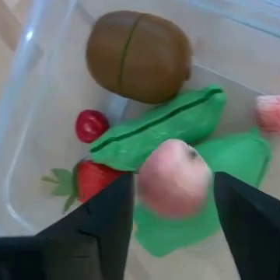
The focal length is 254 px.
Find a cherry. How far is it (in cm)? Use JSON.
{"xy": [92, 124], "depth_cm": 18.0}
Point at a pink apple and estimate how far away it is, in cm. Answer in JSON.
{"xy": [176, 186], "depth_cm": 10.4}
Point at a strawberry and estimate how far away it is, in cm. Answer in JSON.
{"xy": [92, 180], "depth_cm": 17.5}
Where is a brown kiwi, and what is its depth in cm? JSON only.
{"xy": [136, 56], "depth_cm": 14.5}
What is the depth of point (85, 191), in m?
0.18
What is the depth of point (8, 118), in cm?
23.0
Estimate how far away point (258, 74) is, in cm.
16.7
